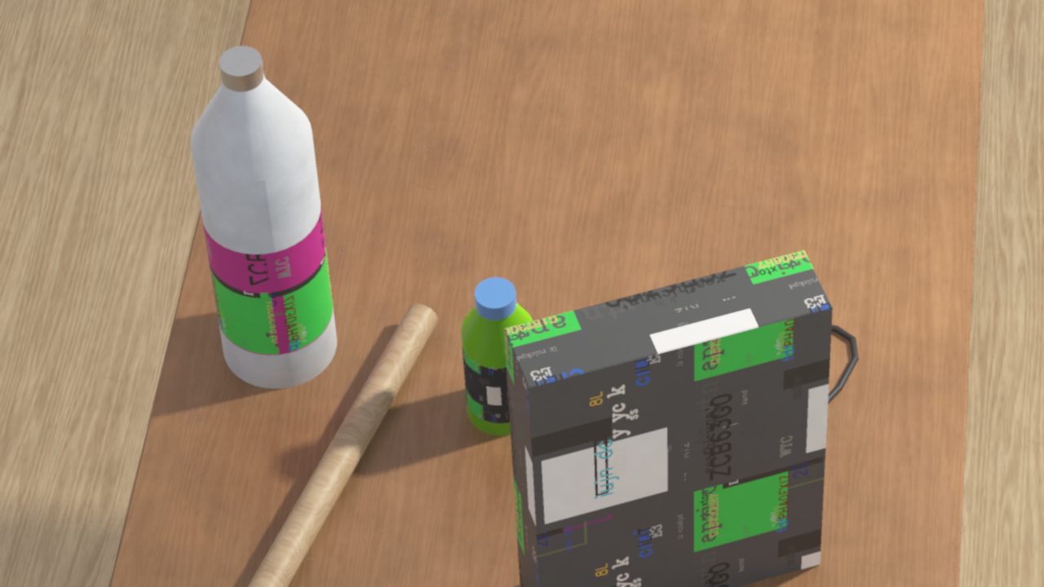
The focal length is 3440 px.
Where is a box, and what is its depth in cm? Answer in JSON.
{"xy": [674, 432], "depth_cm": 233.4}
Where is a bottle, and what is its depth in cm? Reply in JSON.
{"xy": [489, 354], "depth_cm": 252.3}
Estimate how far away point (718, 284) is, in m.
2.303
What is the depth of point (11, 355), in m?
3.908
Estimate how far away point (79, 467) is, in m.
3.798
